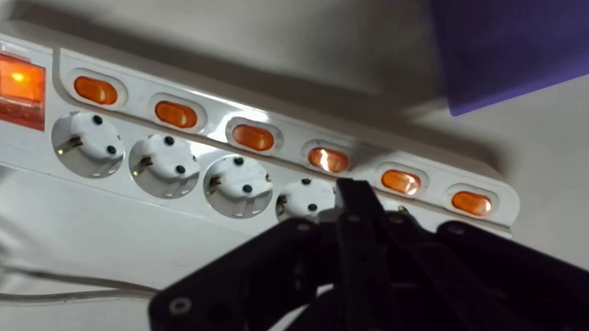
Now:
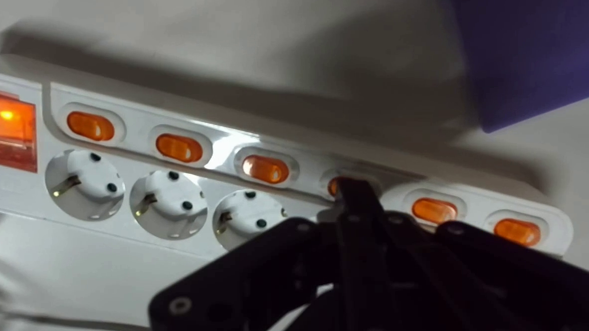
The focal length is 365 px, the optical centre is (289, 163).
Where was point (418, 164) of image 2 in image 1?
[390, 141]
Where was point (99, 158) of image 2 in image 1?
[101, 121]
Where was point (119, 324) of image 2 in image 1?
[110, 281]
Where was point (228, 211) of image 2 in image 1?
[218, 176]
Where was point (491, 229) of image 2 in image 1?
[449, 200]
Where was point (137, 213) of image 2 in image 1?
[134, 173]
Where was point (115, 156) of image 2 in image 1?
[117, 119]
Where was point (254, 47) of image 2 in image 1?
[248, 27]
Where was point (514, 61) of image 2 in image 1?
[479, 53]
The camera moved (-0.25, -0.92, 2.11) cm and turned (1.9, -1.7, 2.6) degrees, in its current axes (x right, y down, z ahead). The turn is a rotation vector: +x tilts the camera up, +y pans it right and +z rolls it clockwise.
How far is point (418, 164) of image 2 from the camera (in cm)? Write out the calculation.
Match in image 1: (390, 141)
Lens distortion: small
Corrected for the turn = (390, 141) rotated by (-1.9, 1.7, -2.6) degrees = (401, 148)
Parallax in x = 401 − 418 = -17 px
Pixels from centre = 401 − 289 = 112 px
Depth = (focal length × move right − pixels from centre × move ahead) / parallax = (365 × (-0.25) − 112 × 2.11) / (-17) = (-91.25 − 236.32) / (-17) = -327.57 / (-17) = 19.3 cm
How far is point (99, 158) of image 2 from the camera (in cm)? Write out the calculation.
Match in image 1: (101, 121)
Lens distortion: small
Corrected for the turn = (101, 121) rotated by (-1.9, 1.7, -2.6) degrees = (114, 142)
Parallax in y = 142 − 158 = -16 px
Pixels from centre = 142 − 163 = -21 px
Depth = (focal length × move down − pixels from centre × move ahead) / parallax = (365 × (-0.92) − (-21) × 2.11) / (-16) = (-335.8 − (-44.31)) / (-16) = -291.49 / (-16) = 18.2 cm
